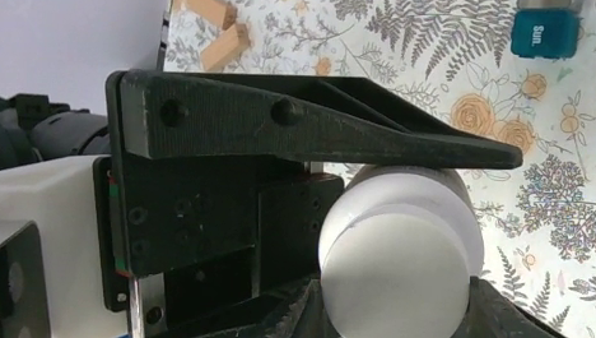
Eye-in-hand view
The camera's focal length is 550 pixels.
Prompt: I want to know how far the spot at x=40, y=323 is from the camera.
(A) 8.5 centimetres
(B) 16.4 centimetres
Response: (B) 16.4 centimetres

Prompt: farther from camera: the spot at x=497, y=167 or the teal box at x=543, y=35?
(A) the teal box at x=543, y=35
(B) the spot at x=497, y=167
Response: (A) the teal box at x=543, y=35

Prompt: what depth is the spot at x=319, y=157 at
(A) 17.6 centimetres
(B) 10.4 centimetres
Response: (A) 17.6 centimetres

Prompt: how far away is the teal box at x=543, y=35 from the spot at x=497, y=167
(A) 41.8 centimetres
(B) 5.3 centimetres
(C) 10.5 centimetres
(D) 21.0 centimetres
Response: (D) 21.0 centimetres

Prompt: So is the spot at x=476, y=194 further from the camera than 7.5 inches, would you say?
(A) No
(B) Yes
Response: (B) Yes

